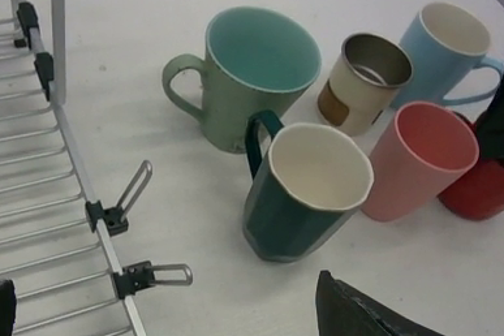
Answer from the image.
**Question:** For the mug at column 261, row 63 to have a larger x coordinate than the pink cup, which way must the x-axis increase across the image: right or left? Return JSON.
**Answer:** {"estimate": "left"}

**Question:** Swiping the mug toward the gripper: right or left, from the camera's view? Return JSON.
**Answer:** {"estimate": "left"}

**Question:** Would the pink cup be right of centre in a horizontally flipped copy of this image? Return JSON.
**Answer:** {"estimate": "no"}

